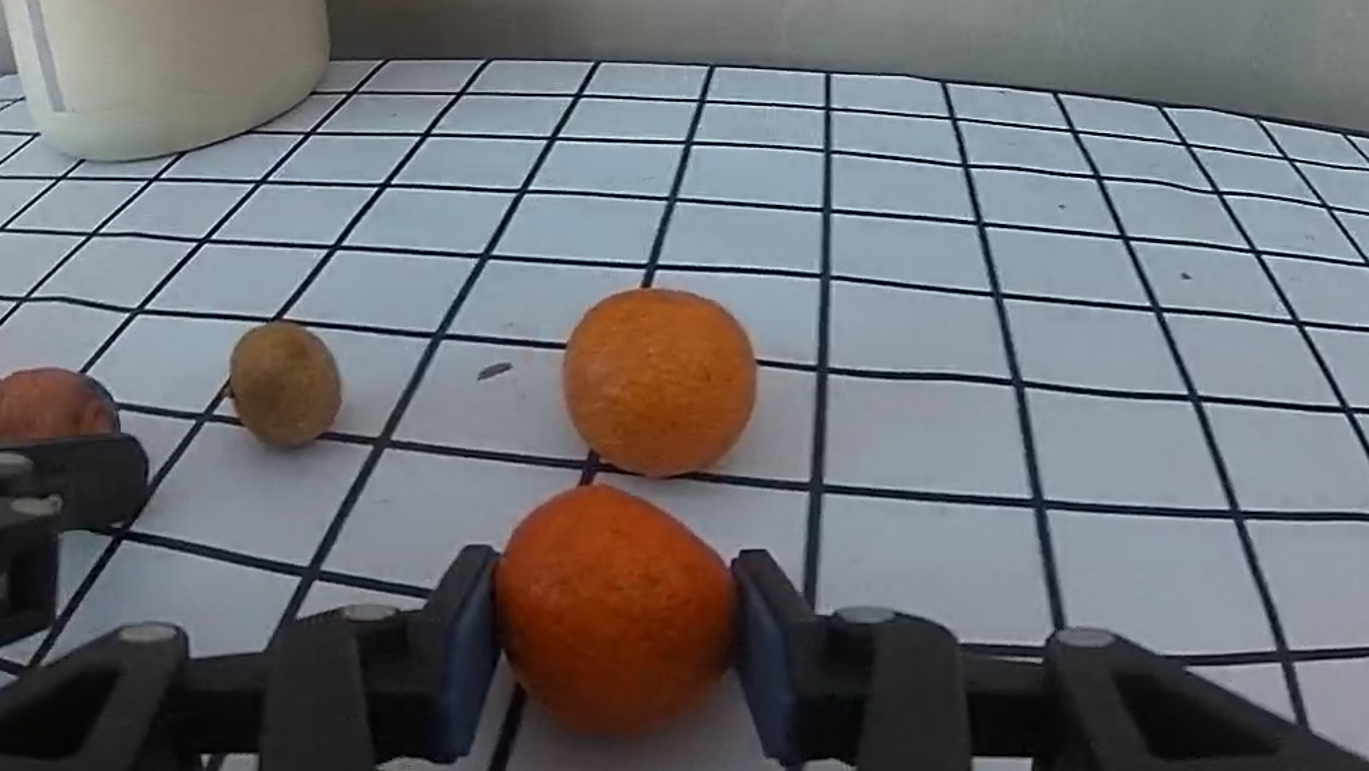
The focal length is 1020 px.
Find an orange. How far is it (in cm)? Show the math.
Pixel: (615, 607)
Opposite edges: (514, 532), (705, 693)
Apparent span = √((705 - 514)² + (693 - 532)²) = 250 px
True span ≈ 3.2 cm
Depth = focal length · true span / apparent span = 1020 · 3.2 / 250 = 13.1 cm
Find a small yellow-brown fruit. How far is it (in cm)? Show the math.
Pixel: (284, 380)
Opposite edges: (285, 322), (285, 447)
Apparent span = 447 - 322 = 125 px
True span ≈ 2.7 cm
Depth = focal length · true span / apparent span = 1020 · 2.7 / 125 = 22.0 cm
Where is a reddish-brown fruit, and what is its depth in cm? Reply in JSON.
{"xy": [34, 405], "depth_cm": 18.4}
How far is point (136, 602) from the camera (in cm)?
18.0
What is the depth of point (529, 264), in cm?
27.9
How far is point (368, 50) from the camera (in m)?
0.458
